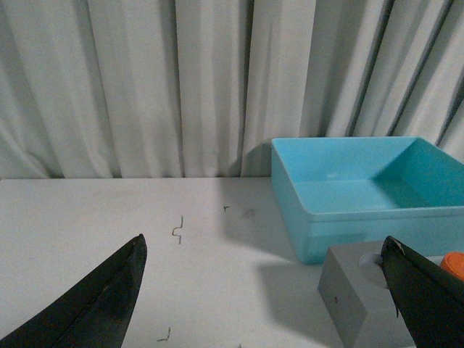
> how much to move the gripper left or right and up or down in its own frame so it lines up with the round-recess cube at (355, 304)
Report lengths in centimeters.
right 12; down 19
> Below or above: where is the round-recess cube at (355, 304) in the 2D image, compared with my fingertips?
below
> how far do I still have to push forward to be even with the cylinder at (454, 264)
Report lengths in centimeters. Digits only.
15
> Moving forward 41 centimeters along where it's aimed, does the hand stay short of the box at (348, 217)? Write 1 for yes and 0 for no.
0
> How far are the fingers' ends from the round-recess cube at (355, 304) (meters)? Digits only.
0.24
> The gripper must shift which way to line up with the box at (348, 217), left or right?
right
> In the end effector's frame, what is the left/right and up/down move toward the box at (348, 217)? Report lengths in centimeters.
right 14; down 15
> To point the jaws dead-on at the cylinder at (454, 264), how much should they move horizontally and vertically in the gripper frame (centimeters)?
right 24; down 18
